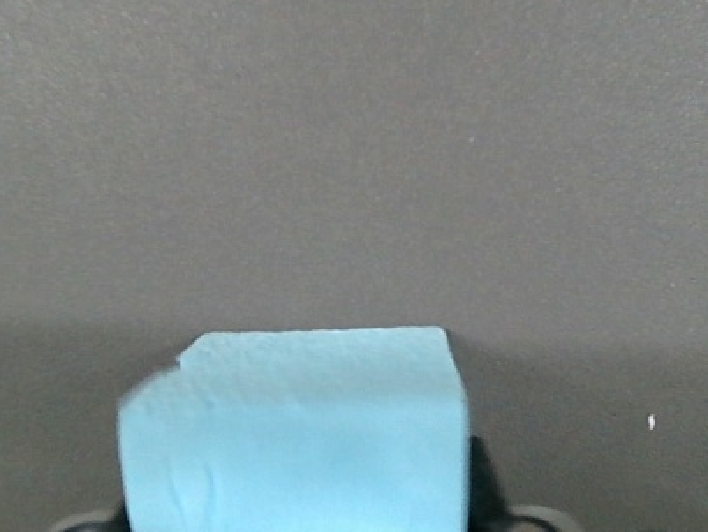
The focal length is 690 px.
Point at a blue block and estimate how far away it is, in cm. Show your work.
Location: (295, 462)
Edges: (125, 492), (467, 492)
Apparent span = 467 - 125 = 342 px
Actual span ≈ 5.8 cm
Distance from the camera = focal length * actual span / apparent span = 690 * 5.8 / 342 = 11.7 cm
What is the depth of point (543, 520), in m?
0.117
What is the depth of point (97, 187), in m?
0.174
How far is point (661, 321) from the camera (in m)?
0.169
